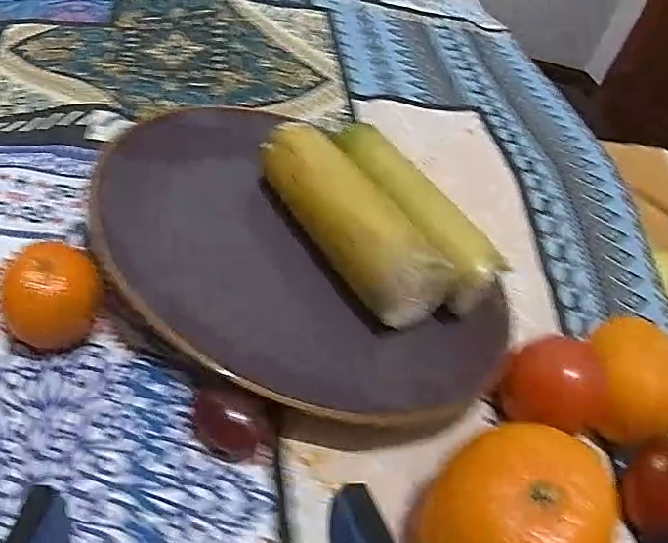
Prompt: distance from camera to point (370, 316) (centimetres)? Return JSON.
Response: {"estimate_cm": 25.2}

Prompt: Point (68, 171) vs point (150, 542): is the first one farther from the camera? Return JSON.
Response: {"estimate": true}

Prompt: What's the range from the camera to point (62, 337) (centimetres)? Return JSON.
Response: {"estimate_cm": 18.5}

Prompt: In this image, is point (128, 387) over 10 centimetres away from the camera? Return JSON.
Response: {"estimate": true}

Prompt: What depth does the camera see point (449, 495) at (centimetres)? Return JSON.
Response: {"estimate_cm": 16.7}

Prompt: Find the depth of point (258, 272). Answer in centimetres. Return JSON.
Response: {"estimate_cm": 24.5}

